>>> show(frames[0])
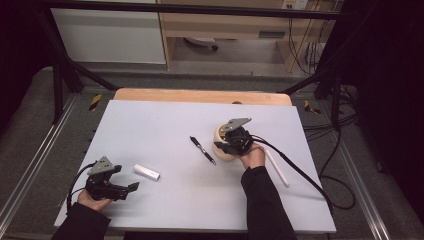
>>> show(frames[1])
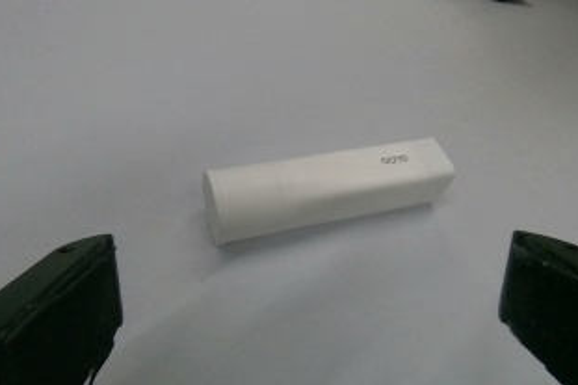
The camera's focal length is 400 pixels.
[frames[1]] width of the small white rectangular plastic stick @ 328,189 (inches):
1
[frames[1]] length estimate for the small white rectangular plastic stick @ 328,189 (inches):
4
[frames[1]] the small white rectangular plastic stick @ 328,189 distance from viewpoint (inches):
5
